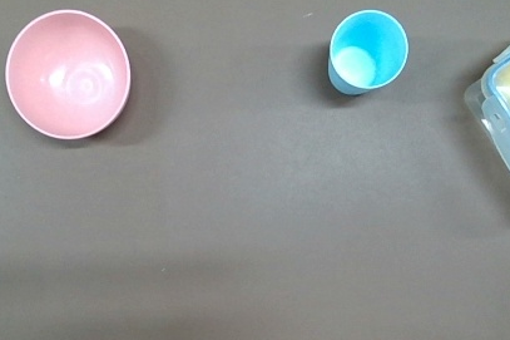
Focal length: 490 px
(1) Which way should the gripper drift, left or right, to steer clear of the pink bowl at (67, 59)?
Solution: Right
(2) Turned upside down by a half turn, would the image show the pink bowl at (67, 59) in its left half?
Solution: No
